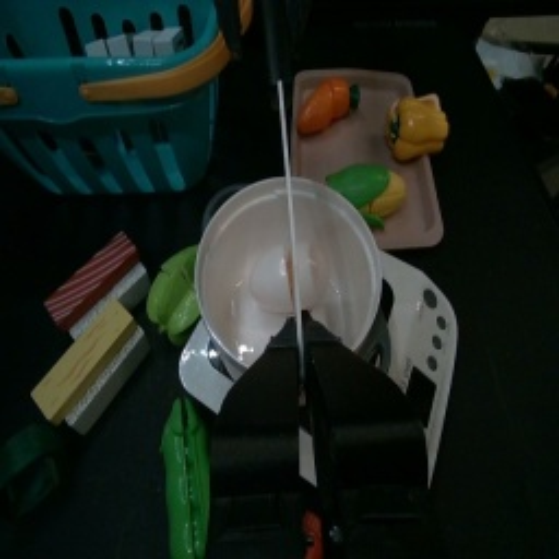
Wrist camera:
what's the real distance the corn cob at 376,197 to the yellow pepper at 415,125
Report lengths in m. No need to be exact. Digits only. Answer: 0.08
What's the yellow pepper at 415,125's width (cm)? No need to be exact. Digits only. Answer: 6
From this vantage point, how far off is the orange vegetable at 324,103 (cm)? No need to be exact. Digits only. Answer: 37
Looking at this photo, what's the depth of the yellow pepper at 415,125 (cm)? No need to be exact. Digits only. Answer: 34
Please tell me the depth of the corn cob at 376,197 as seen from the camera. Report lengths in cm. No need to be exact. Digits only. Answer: 32
